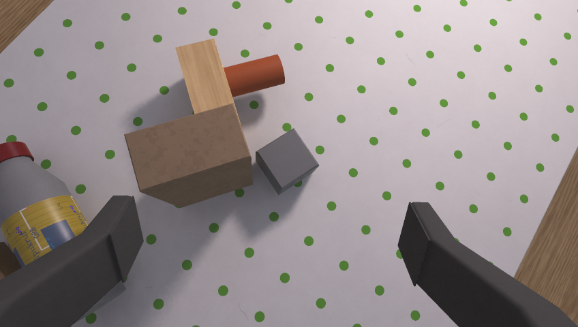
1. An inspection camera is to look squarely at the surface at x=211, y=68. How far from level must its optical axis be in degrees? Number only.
90
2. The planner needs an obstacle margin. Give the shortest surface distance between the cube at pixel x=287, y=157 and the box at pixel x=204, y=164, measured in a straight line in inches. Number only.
0.4
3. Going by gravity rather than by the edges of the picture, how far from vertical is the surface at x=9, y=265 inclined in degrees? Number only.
0
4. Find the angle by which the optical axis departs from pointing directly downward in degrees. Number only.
13
